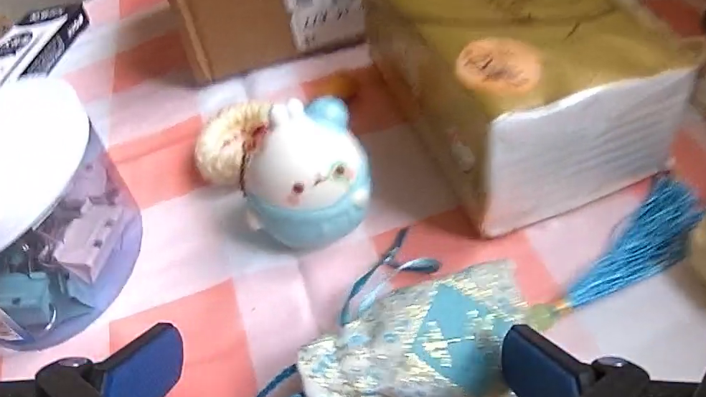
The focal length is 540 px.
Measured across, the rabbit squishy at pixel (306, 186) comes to 46 millimeters.
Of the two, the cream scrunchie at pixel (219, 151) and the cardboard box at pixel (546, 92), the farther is the cream scrunchie.
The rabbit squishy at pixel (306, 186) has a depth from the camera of 179 millimeters.
